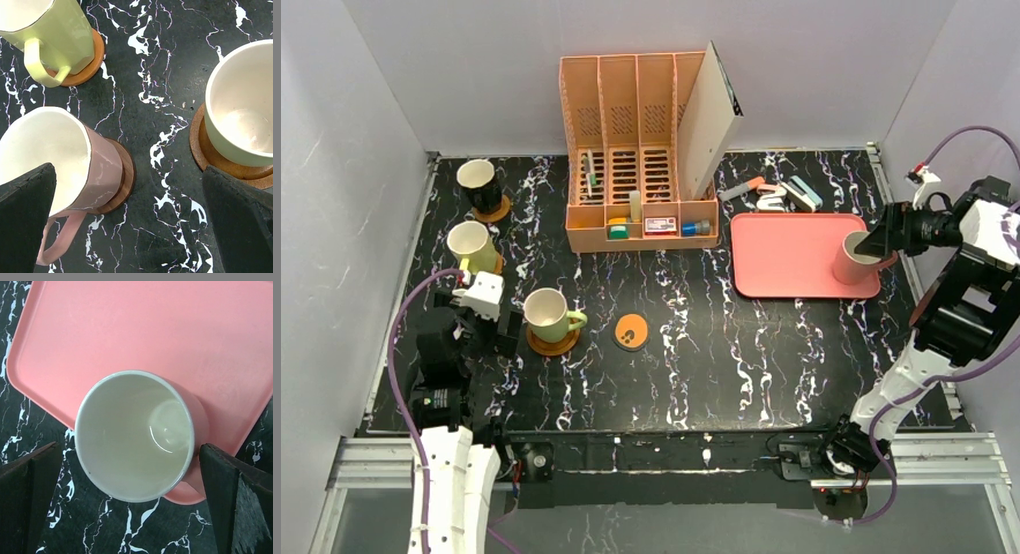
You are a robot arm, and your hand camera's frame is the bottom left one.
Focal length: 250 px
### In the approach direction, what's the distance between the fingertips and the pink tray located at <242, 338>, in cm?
11.0

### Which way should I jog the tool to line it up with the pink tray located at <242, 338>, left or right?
right

